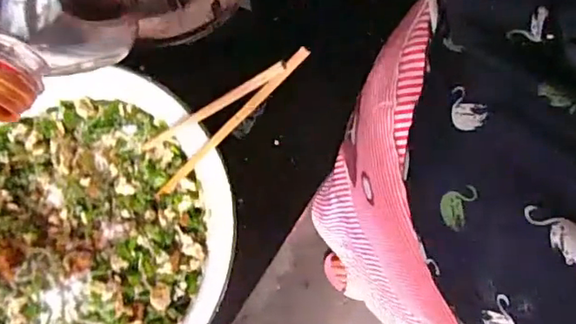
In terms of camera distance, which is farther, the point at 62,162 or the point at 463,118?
the point at 62,162

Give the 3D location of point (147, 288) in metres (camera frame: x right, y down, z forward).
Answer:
(-0.118, 0.107, 0.466)

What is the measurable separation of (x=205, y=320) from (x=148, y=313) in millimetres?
60

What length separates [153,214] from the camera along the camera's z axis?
0.483 meters

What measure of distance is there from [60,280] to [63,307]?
2.2cm

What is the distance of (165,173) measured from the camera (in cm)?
48.7

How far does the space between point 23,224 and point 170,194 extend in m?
0.130

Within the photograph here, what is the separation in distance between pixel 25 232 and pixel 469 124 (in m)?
0.396

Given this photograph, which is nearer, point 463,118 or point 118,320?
point 463,118

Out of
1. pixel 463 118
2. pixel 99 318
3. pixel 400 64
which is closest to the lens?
pixel 463 118

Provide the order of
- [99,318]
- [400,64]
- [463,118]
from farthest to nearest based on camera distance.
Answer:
[99,318] > [400,64] > [463,118]

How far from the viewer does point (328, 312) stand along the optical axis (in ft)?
4.228

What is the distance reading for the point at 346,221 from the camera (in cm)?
58.0

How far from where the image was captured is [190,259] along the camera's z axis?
1.562 feet

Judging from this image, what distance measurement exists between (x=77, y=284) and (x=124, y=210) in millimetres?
72

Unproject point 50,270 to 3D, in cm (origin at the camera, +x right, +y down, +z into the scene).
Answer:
(-19.4, 8.8, 45.2)

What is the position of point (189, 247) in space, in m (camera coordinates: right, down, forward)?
(-0.085, 0.074, 0.476)

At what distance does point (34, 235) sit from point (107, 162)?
0.087 meters

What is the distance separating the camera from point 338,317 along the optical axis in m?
1.289

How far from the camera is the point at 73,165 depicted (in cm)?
49.3

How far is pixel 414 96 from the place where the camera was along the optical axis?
35.5 centimetres

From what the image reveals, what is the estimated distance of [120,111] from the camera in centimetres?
48.7
